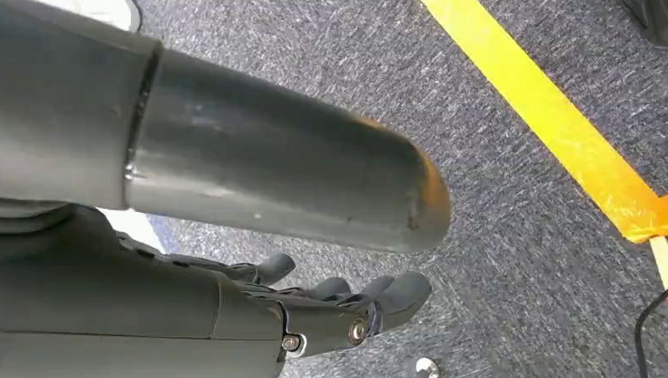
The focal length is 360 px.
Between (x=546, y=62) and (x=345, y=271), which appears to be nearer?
(x=546, y=62)

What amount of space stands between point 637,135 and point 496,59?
209 millimetres

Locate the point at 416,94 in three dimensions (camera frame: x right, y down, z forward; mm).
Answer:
(143, -165, 629)

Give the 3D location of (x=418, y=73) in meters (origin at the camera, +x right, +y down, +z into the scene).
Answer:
(0.144, -0.198, 0.619)

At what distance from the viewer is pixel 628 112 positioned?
469mm

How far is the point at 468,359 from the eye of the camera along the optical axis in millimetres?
682

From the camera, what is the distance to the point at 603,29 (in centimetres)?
46.5

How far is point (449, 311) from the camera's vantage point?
684 millimetres

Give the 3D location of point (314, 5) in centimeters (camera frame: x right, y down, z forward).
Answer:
(-3.9, -36.4, 71.4)

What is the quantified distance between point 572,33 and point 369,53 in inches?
12.44

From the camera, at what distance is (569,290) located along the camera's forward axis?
1.823 feet

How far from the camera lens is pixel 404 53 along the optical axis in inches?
24.63

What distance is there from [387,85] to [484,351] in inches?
20.36

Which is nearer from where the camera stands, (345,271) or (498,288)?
(498,288)

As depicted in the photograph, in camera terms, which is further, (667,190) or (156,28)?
(156,28)

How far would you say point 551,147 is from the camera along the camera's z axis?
0.53 m

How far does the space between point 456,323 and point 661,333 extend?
29.3 cm

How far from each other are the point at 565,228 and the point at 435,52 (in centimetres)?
34.0

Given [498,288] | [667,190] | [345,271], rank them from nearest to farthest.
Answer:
1. [667,190]
2. [498,288]
3. [345,271]

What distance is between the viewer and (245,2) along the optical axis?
0.82 meters

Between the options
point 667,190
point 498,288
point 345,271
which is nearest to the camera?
point 667,190

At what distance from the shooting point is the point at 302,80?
768mm

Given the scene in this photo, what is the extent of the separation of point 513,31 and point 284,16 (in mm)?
455
